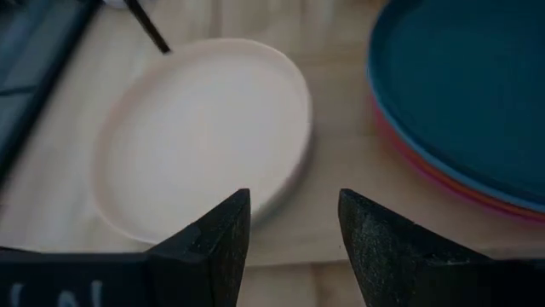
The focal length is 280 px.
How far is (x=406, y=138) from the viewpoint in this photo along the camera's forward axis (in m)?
0.15

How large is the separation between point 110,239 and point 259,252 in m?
0.17

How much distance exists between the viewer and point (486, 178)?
0.419 ft

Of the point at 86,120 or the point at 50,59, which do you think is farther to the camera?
the point at 50,59

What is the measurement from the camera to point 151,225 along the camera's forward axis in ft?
0.63

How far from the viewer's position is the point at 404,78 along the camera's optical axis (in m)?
0.19

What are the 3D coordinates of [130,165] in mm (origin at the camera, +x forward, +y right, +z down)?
(230, -120, 8)

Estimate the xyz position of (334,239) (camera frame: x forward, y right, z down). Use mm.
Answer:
(179, 39, 54)

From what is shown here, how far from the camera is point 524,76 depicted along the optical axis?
175 mm

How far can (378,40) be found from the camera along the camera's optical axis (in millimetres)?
192

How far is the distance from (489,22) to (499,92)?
6.8 centimetres

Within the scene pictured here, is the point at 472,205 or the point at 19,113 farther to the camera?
the point at 19,113

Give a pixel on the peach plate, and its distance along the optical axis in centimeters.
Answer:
(200, 136), 23.7 centimeters

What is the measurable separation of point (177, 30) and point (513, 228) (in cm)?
44.7

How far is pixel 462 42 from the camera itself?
0.20m

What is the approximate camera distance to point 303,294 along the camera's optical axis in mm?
206

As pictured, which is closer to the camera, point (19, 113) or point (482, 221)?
point (482, 221)

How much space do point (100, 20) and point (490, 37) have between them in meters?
0.56
